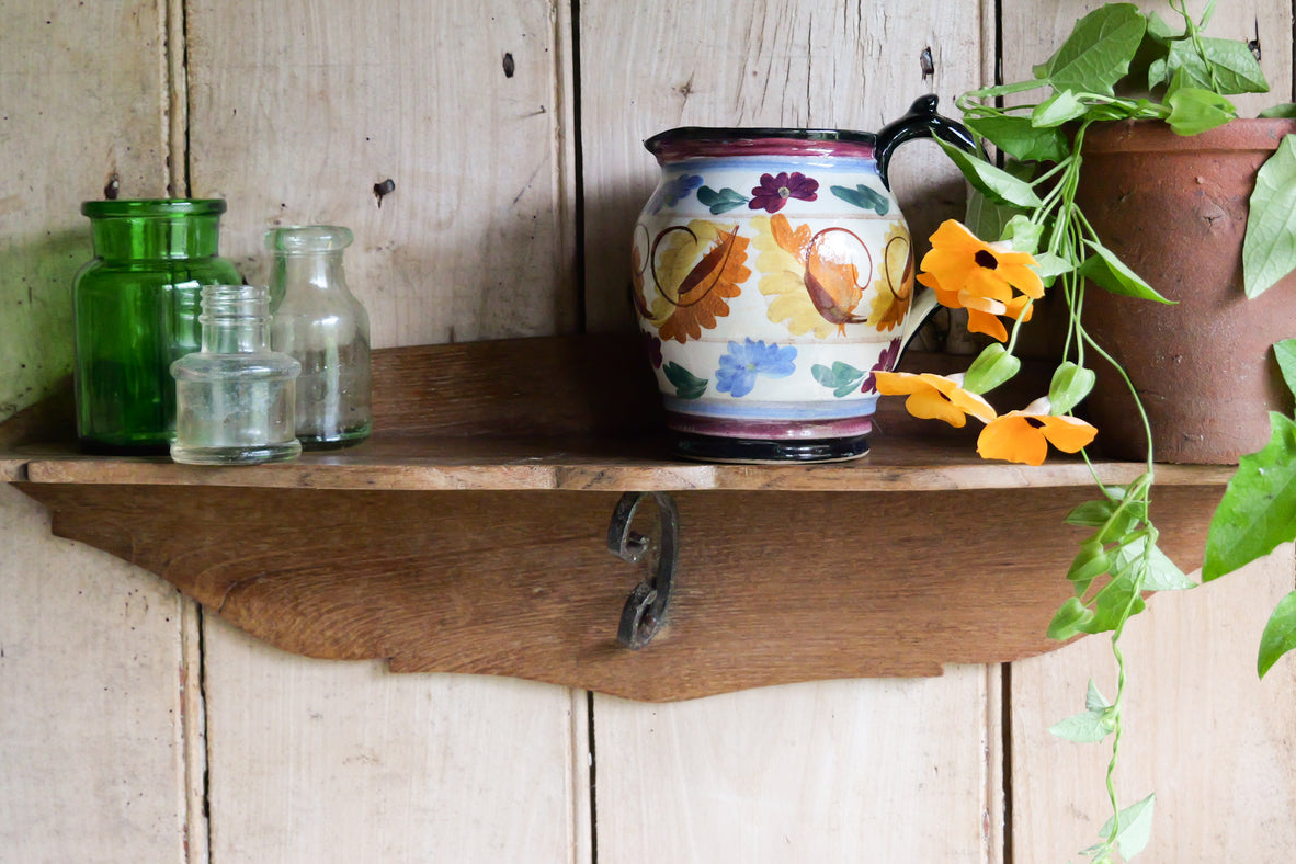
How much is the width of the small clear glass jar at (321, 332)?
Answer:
4.6 cm.
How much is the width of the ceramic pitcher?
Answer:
14.4 cm.
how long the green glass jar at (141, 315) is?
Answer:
11.7 cm.
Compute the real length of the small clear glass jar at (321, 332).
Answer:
10.6 cm.
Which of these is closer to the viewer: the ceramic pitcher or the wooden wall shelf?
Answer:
The ceramic pitcher.
